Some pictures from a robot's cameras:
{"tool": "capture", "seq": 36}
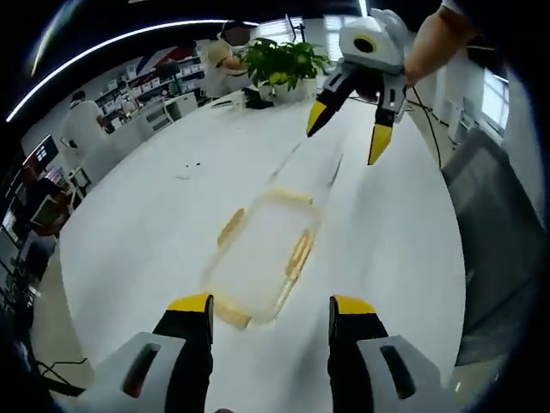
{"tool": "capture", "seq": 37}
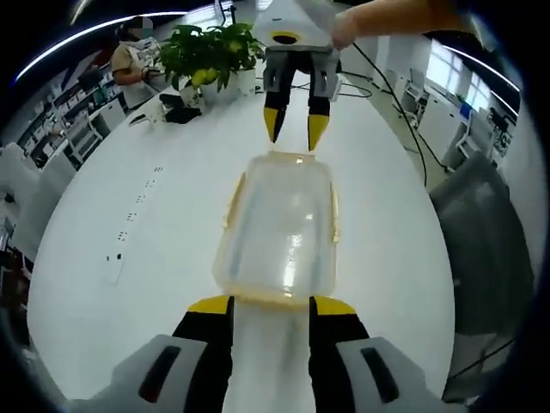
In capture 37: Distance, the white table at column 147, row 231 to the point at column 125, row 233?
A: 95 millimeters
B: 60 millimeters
B
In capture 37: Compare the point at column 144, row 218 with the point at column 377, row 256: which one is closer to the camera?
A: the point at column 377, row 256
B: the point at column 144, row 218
A
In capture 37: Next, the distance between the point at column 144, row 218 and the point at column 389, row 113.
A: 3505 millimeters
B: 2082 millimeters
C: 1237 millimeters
A
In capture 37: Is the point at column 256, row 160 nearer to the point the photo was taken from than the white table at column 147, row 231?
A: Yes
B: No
B
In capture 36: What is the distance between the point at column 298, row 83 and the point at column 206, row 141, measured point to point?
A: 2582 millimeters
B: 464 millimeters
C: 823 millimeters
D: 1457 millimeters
B
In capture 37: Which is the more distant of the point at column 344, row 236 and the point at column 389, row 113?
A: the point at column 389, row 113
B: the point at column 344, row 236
A
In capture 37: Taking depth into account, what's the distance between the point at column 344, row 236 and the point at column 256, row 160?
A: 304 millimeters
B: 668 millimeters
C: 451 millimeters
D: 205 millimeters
D
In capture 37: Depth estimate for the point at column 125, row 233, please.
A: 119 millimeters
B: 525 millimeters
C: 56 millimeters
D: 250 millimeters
D
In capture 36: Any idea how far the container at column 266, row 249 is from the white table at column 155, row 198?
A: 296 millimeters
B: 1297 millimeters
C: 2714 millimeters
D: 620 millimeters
A
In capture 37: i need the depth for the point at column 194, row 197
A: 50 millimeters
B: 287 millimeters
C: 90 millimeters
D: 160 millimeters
B
